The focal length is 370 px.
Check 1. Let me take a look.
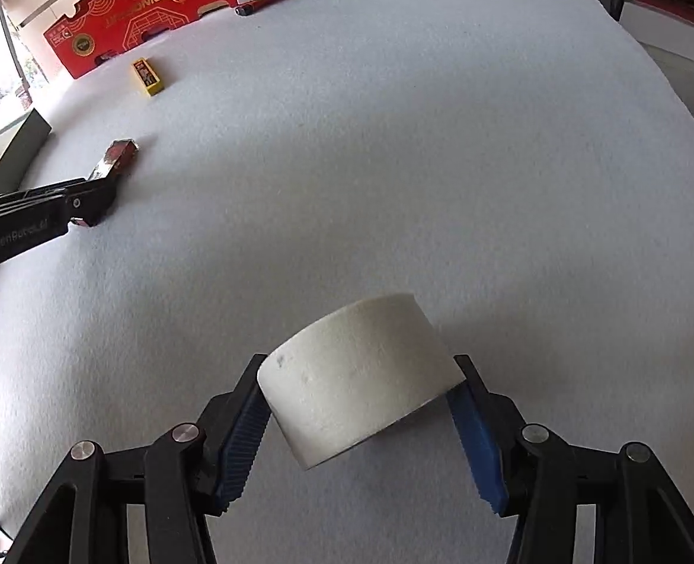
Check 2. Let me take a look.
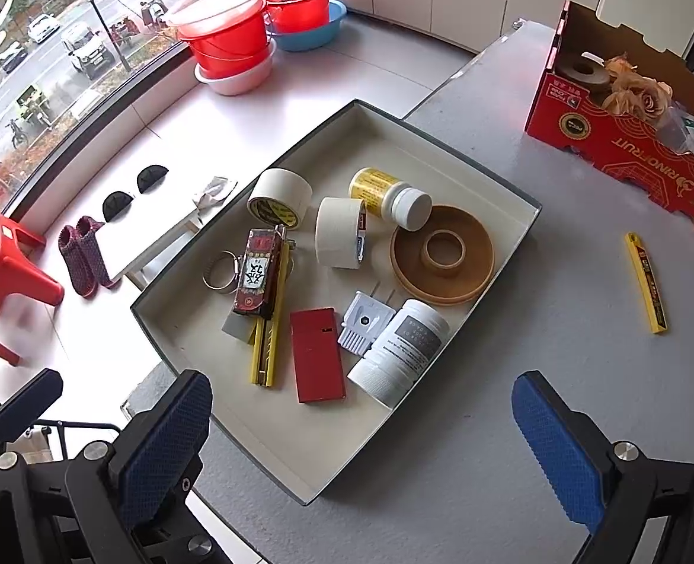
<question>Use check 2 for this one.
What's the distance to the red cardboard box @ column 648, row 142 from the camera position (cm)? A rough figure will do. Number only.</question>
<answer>24</answer>
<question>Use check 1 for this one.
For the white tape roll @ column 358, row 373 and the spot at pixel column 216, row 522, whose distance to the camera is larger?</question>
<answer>spot at pixel column 216, row 522</answer>
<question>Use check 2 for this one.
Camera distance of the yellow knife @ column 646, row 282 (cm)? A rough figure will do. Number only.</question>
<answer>25</answer>
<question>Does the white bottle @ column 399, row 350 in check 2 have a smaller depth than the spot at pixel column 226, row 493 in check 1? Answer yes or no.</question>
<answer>No.</answer>
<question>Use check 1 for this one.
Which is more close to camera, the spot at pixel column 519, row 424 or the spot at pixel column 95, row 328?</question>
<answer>spot at pixel column 519, row 424</answer>
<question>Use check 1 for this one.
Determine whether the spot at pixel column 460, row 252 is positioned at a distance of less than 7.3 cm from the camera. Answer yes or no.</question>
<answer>No.</answer>
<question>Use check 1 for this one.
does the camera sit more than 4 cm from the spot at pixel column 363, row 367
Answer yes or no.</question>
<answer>Yes.</answer>
